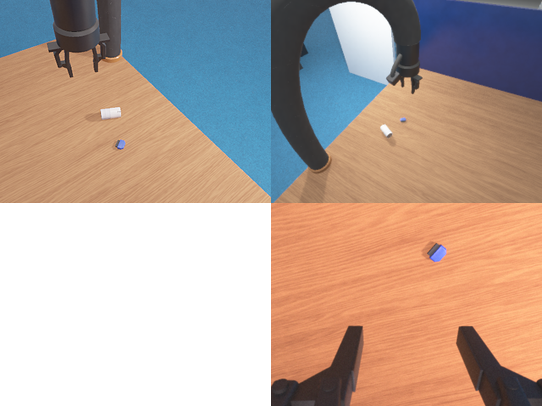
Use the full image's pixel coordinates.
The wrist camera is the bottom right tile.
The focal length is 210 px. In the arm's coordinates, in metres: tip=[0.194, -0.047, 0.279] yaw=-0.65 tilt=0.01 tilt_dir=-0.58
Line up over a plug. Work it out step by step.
Plug: pixel (437, 252)
Where the gripper would land: (394, 231)
Error right in the image ≈ 0.072 m
Error up in the image ≈ -0.033 m
Image right, in the arm's axes = (cos(yaw), sin(yaw)) = (cos(-0.65), sin(-0.65)) = (0.796, -0.605)
Image up, in the arm's axes = (-sin(yaw), cos(yaw)) = (0.605, 0.796)
Move = error right · image right + error up · image up = 0.072 · (0.796, -0.605) + (-0.033) · (0.605, 0.796) = (0.037, -0.070) m
Goal = tip + move = (0.194, -0.047) + (0.037, -0.070) = (0.231, -0.117) m
Length of the move = √(0.037² + (-0.070)²) = 0.079 m
Lined up before the move (within 0.02 m)? 0.079 ≥ 0.02, so no
